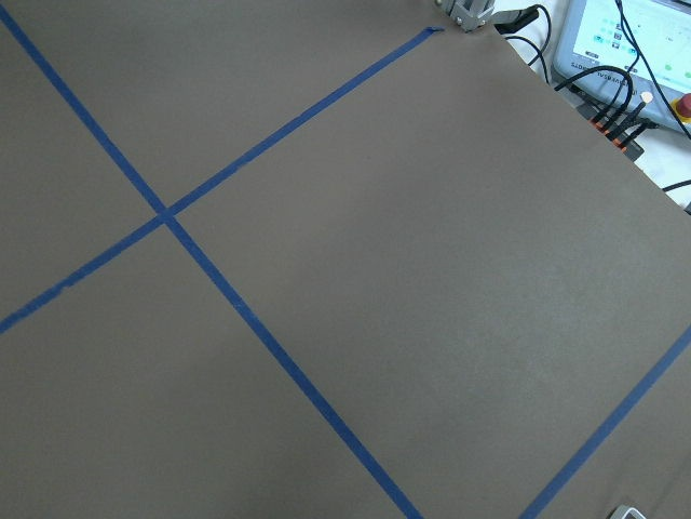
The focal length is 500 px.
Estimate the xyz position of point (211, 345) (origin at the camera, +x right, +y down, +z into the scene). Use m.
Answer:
(-0.114, 0.074, 0.420)

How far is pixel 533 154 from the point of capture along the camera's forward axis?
0.509m

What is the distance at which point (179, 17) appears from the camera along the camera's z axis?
20.50 inches

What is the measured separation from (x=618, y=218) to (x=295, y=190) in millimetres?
320

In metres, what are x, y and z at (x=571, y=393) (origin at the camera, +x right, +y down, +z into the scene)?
(0.197, 0.118, 0.436)

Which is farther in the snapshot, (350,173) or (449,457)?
(350,173)

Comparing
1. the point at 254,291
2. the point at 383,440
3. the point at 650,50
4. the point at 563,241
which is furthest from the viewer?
the point at 650,50

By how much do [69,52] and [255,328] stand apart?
33.7cm

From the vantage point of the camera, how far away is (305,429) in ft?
1.332

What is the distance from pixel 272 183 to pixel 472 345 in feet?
0.773

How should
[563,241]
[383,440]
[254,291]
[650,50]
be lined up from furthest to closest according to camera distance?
[650,50] → [563,241] → [254,291] → [383,440]

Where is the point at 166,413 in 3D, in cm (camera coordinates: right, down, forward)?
(-14.4, 12.5, 40.0)

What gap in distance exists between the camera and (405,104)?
0.513m

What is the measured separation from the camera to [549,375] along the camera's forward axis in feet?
1.441

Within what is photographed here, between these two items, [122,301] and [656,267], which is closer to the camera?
[122,301]

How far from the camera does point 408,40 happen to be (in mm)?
538

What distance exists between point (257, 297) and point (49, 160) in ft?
0.762

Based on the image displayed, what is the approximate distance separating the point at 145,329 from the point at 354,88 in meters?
0.308

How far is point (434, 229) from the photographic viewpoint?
1.550 ft

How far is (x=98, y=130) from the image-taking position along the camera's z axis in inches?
18.56

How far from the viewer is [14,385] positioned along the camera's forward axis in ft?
1.295

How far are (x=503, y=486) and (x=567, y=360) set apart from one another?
4.83 inches

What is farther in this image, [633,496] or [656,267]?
[656,267]
